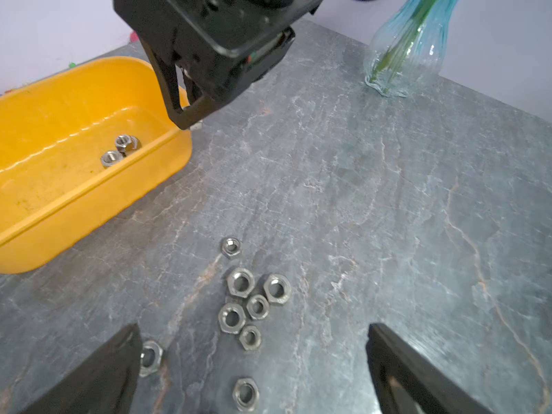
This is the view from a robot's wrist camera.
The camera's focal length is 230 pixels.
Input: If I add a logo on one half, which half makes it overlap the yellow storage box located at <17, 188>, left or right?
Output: Left.
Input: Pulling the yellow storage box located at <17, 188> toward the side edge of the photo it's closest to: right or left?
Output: Left.
